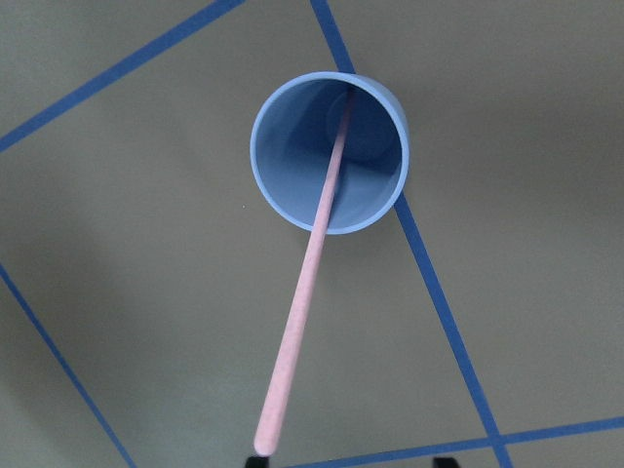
How far is the point at [438, 447] away from the point at [214, 175]? In inches, please. Answer: approximately 11.9 in
How far is the point at [415, 19] away from the point at [279, 408]? In inches, please. Answer: approximately 9.4 in
How far is the point at [428, 106] away from the point at [35, 221]? In inches, please. Answer: approximately 14.2 in
Which is nearest the camera out of the point at [428, 106] and the point at [35, 221]? Answer: the point at [428, 106]
distance camera the point at [214, 175]
In inches, please. Answer: approximately 13.9 in
If I'm looking through this camera, how far away is the point at [415, 19]? In inches, please. Answer: approximately 10.9 in
